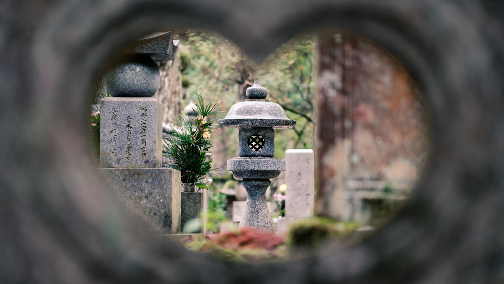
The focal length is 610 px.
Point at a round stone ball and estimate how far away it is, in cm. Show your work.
Pixel: (133, 77)
Edge pixels: (107, 82), (158, 72)
Size in pixels = √((158 - 107)² + (82 - 72)²) = 52 px
Actual size ≈ 35.6 cm
Depth = focal length × actual size / size in pixels = 610 × 35.6 / 52 = 417.6 cm
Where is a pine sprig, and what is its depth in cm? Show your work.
Pixel: (193, 144)
Edge pixels: (186, 182), (202, 96)
Size in pixels = √((202 - 186)² + (182 - 96)²) = 87 px
Actual size ≈ 67.5 cm
Depth = focal length × actual size / size in pixels = 610 × 67.5 / 87 = 473.3 cm
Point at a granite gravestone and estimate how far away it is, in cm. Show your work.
Pixel: (139, 137)
Edge pixels: (133, 46), (156, 231)
Size in pixels = √((156 - 133)² + (231 - 46)²) = 186 px
Actual size ≈ 125.0 cm
Depth = focal length × actual size / size in pixels = 610 × 125.0 / 186 = 409.9 cm
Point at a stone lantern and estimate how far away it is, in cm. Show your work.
Pixel: (256, 152)
Edge pixels: (256, 77), (257, 228)
Size in pixels = √((257 - 256)² + (228 - 77)²) = 151 px
Actual size ≈ 115.5 cm
Depth = focal length × actual size / size in pixels = 610 × 115.5 / 151 = 466.6 cm
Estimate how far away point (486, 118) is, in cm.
207.6
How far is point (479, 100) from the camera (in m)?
2.08
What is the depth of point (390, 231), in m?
2.07
